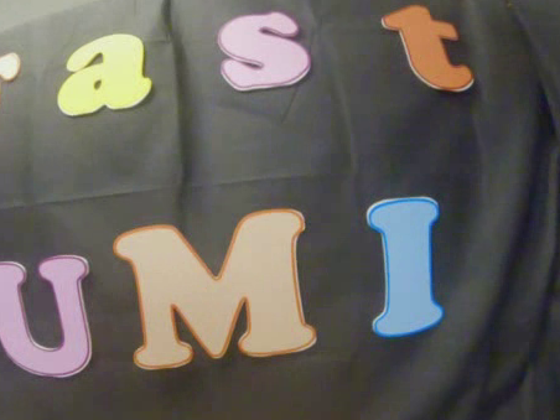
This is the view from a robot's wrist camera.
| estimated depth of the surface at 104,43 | 85.4 centimeters |
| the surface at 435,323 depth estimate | 76.7 centimeters |
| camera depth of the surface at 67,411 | 67.8 centimeters |
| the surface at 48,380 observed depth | 68.3 centimeters |
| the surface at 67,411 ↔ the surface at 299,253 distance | 64.4 centimeters |
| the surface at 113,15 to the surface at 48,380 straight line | 105.1 centimeters |
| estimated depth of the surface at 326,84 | 84.5 centimeters |
